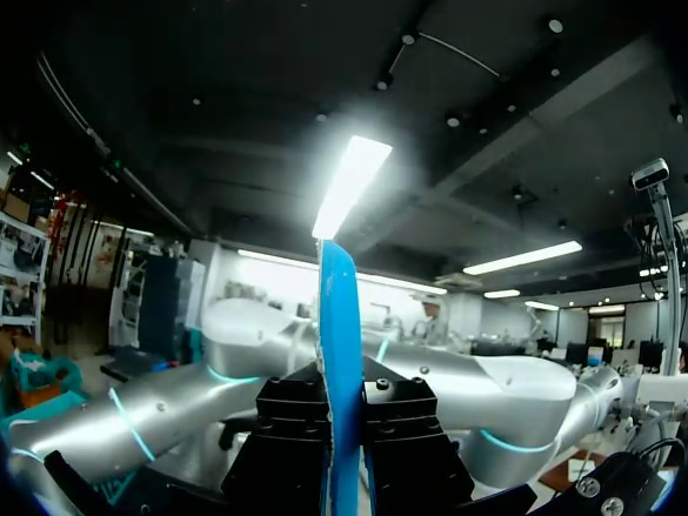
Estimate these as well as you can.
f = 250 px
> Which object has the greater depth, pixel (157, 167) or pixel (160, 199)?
pixel (160, 199)
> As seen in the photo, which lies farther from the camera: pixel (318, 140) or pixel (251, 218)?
pixel (251, 218)
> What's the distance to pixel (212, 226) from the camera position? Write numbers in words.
five hundred three centimetres
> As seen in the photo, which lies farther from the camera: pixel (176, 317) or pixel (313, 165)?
pixel (313, 165)
